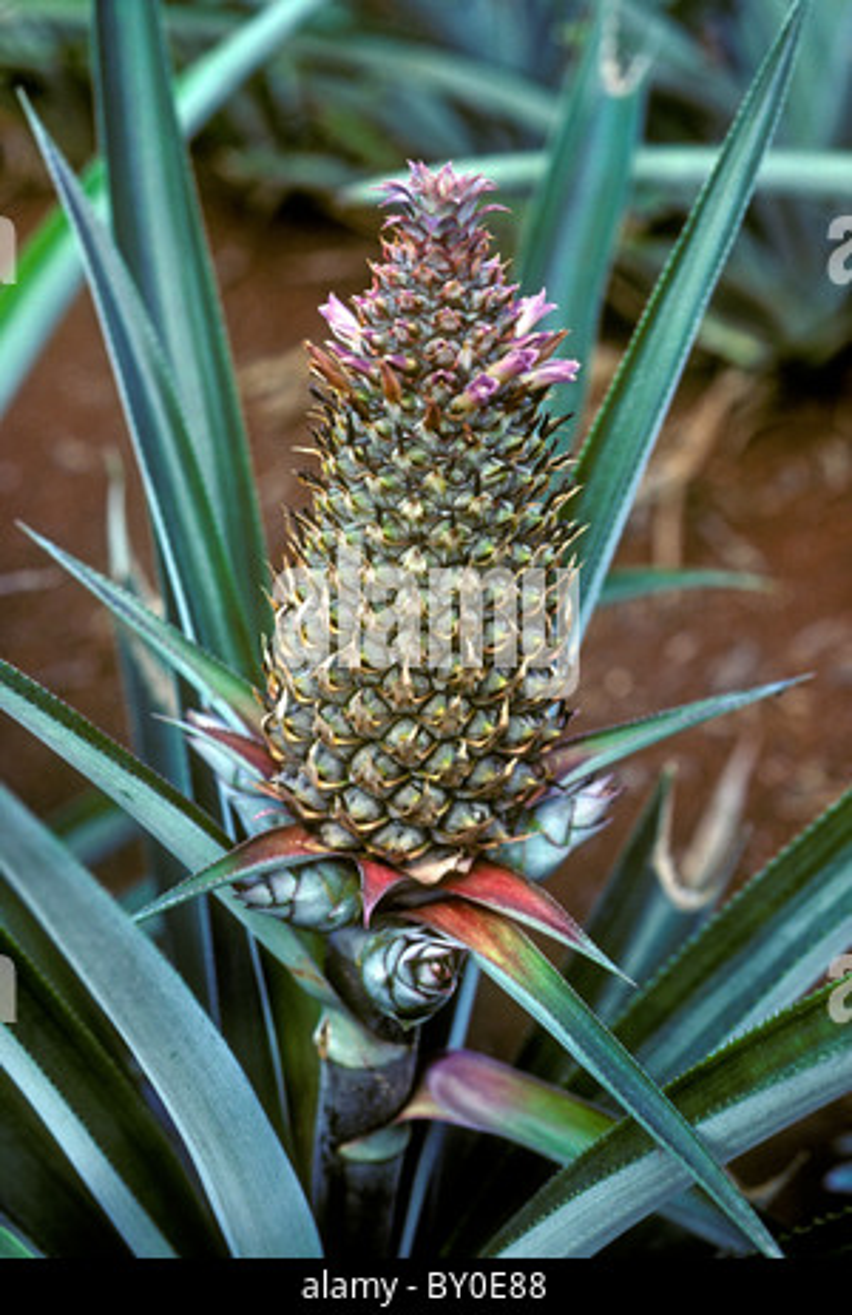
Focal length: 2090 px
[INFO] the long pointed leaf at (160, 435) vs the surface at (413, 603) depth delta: 0.081 meters
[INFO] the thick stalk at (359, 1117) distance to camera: 0.575 meters
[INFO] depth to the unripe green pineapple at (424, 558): 0.501 meters
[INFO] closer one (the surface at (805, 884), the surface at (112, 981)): the surface at (112, 981)
